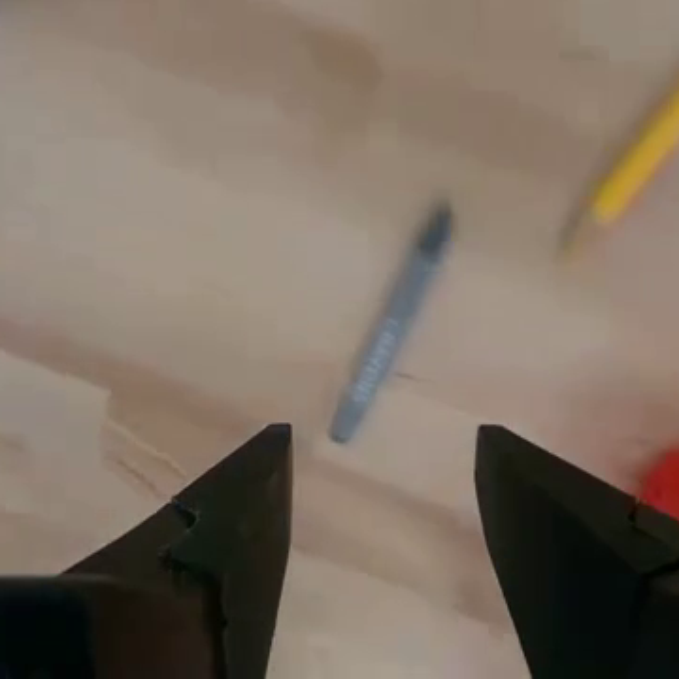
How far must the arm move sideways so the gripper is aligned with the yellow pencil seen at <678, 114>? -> 7.0 centimetres right.
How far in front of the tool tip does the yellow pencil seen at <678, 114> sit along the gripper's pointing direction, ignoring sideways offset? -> ~5.5 centimetres.
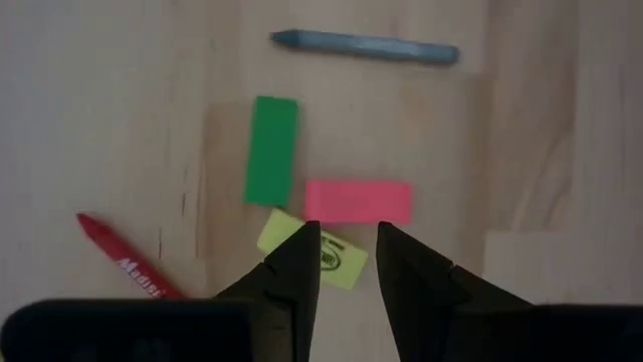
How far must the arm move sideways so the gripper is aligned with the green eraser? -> 3.4 centimetres left.
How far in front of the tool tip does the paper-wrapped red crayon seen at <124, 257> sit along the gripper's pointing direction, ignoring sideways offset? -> ~2.6 centimetres.
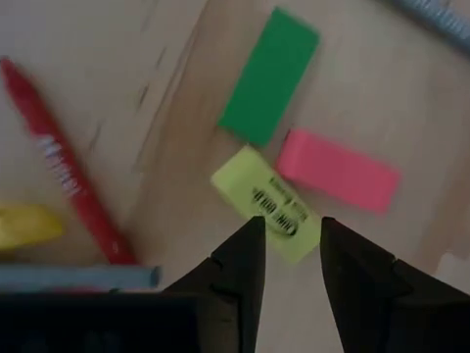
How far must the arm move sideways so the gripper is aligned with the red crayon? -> 8.3 centimetres left.
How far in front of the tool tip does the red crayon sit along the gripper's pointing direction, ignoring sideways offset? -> ~0.7 centimetres.
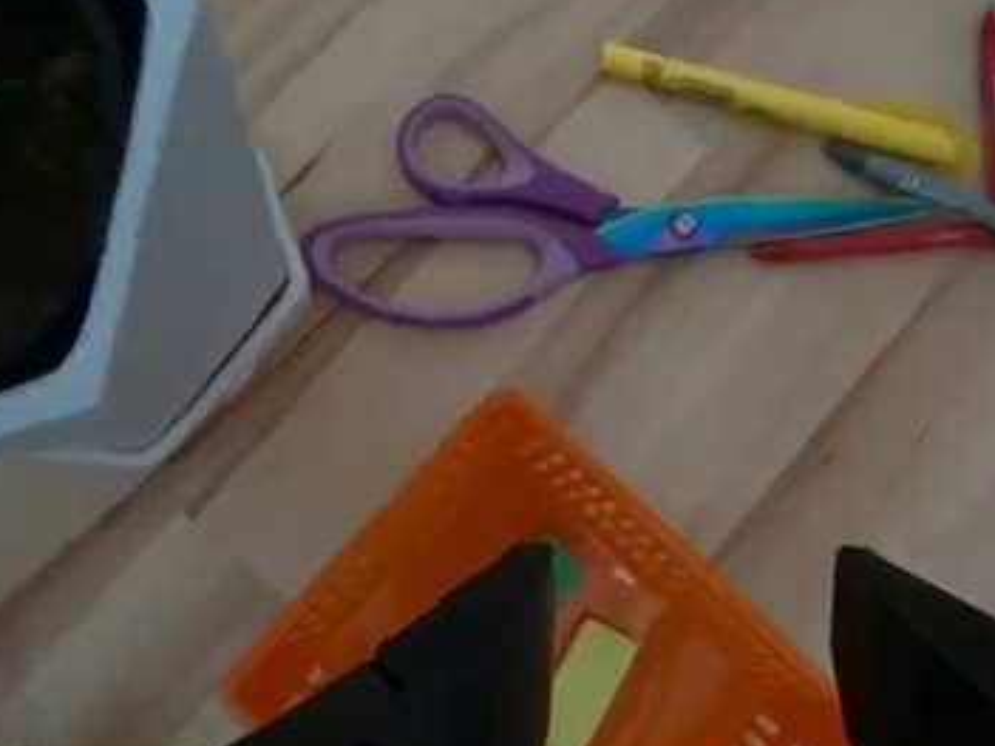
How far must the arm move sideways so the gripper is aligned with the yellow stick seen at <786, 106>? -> 4.5 centimetres right.
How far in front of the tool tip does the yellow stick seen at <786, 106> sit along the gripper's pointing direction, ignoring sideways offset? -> ~23.6 centimetres.
